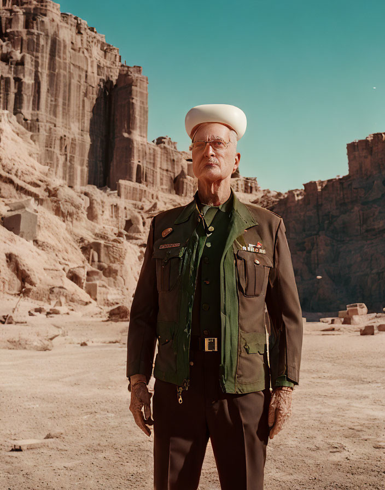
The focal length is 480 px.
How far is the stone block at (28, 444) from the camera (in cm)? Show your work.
Endpoints: (11, 447), (47, 441)
Actual size ≈ 36.8 cm
Size in the image = √((47 − 11)² + (447 − 441)²) = 36 px
Distance = focal length × actual size / size in the image = 480 × 36.8 / 36 = 490.7 cm
